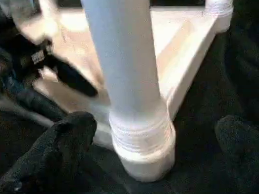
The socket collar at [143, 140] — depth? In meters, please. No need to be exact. Depth: 0.15 m.
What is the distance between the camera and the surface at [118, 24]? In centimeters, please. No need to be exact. 11 cm.
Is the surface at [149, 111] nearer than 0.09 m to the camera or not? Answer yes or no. No
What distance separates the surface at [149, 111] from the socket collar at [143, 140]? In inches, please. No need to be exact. Roughly 1 in.
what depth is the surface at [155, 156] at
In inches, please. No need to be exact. Close to 6 in.
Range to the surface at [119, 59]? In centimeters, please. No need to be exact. About 12 cm from the camera.
